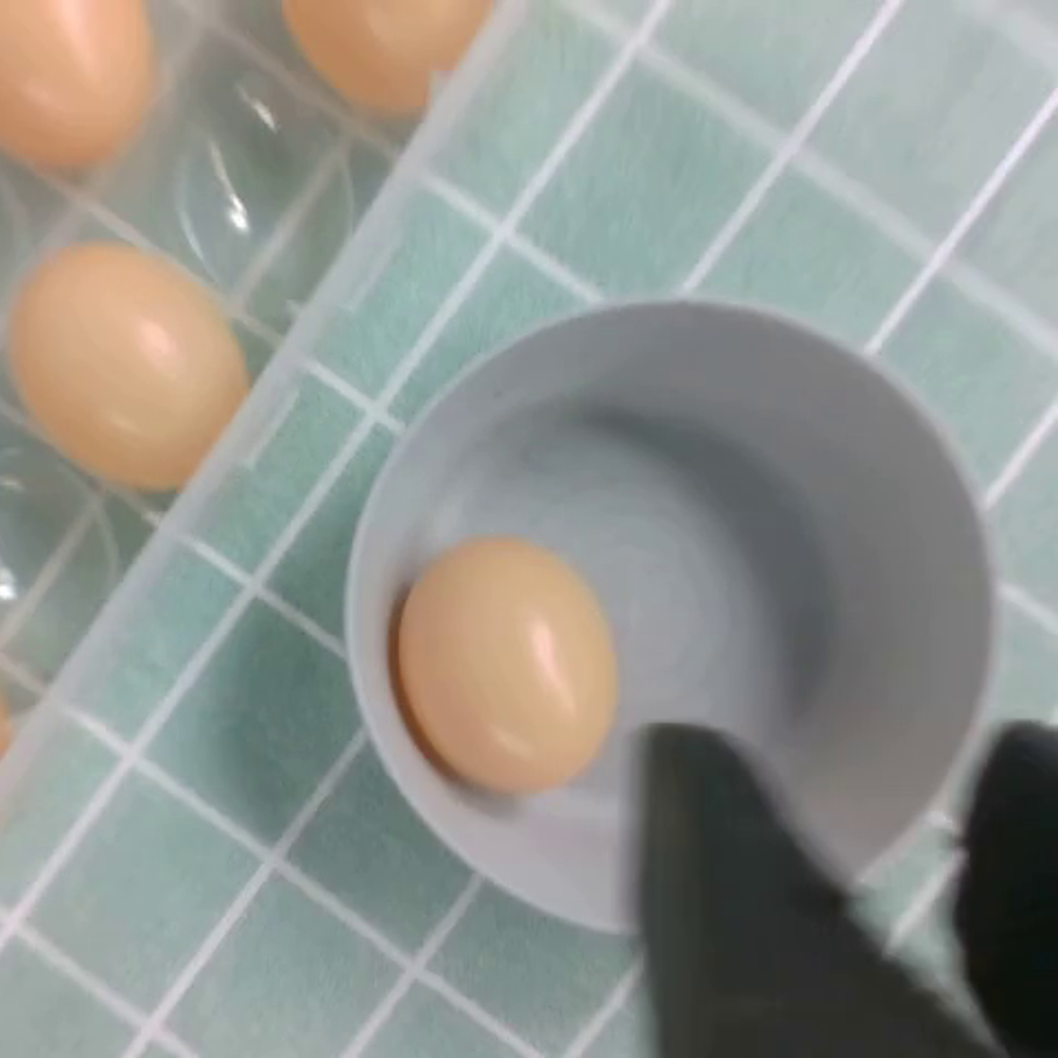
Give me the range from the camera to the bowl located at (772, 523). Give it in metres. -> 0.292 m
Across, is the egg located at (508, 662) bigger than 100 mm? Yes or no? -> no
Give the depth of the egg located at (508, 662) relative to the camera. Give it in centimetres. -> 25.7 cm
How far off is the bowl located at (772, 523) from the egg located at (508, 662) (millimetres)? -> 75 mm
